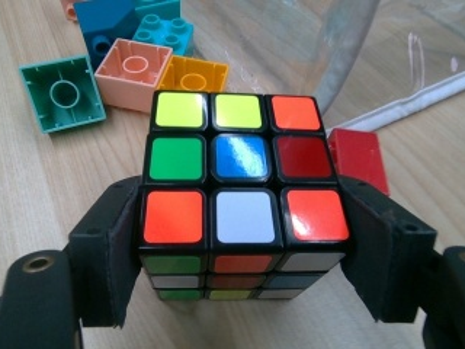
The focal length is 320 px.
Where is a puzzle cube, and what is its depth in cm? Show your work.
Location: (243, 236)
Opposite edges: (141, 194), (340, 202)
Apparent size = √((340 − 141)² + (202 − 194)²) = 199 px
True size ≈ 5.0 cm
Depth = focal length × true size ÷ apparent size = 320 × 5.0 ÷ 199 = 8.0 cm
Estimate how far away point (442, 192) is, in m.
0.159
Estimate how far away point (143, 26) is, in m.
0.187
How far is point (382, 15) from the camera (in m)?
0.243
